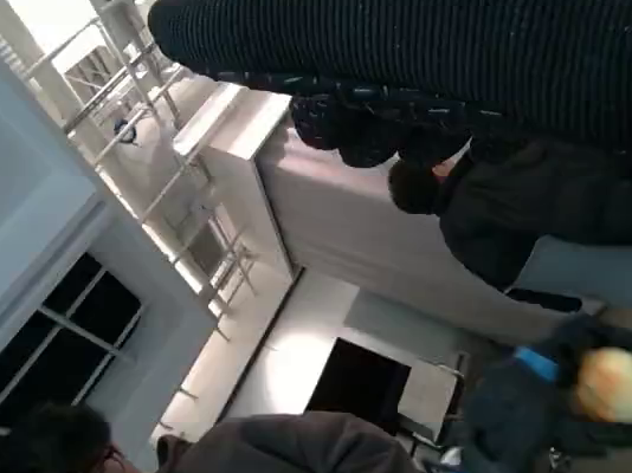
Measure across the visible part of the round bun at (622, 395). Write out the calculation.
Physical size ≈ 4.5 cm
Edge pixels: (620, 421), (627, 353)
Size in the image = √((627 - 620)² + (421 - 353)²) = 68 px
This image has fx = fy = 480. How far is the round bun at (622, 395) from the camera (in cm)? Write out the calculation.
Depth = focal length · physical size / size in the image = 480 · 4.5 / 68 = 31.8 cm
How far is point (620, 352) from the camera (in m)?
0.328
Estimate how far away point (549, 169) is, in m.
0.965
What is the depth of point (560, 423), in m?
0.309
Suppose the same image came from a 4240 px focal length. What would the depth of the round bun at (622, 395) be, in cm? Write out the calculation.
Depth = focal length · physical size / size in the image = 4240 · 4.5 / 68 = 280.6 cm
